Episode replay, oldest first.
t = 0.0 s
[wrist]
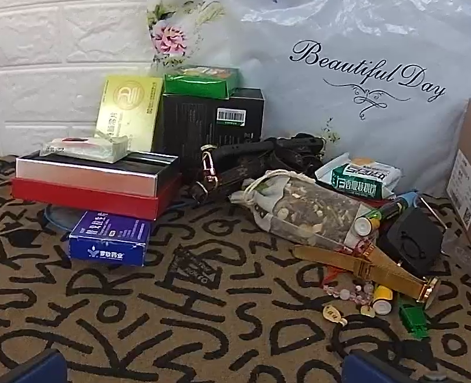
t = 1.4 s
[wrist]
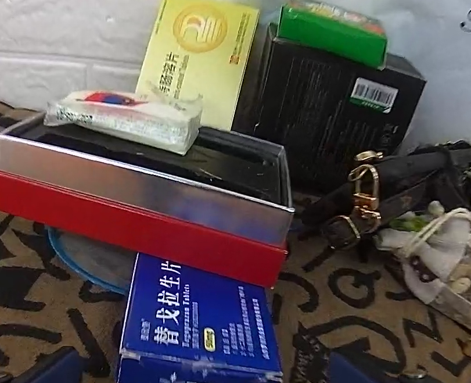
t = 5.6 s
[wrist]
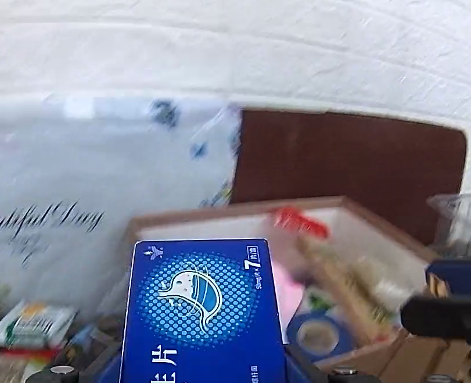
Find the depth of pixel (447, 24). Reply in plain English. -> Maybe 27.0 inches.
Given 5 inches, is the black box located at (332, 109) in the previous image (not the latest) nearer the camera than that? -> No.
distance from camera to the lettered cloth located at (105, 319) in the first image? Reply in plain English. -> About 11.1 inches from the camera.
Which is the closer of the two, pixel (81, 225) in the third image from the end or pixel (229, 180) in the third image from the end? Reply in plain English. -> Pretty sure it's pixel (81, 225) in the third image from the end.
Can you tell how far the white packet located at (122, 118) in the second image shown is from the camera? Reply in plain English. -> Estimated at 8.0 inches.
